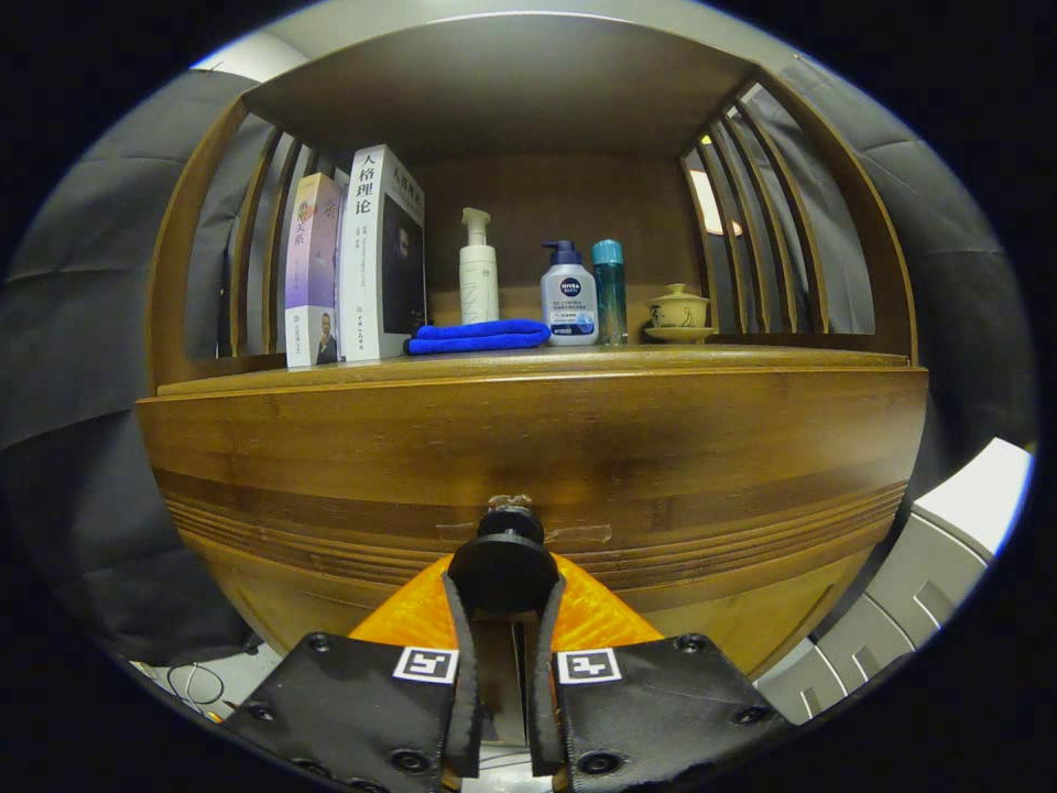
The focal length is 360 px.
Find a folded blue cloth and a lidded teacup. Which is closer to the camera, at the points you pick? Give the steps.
Folded blue cloth: pixel (477, 336), depth ≈ 33.1 cm
Lidded teacup: pixel (678, 311), depth ≈ 37.9 cm
Compare the depths: 33.1 < 37.9
Answer: folded blue cloth
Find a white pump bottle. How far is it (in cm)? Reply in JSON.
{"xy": [477, 271], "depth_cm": 36.7}
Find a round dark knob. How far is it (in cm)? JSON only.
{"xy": [502, 562], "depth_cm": 11.3}
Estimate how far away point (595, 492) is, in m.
0.151
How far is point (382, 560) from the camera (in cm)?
16.6
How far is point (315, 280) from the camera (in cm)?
28.8
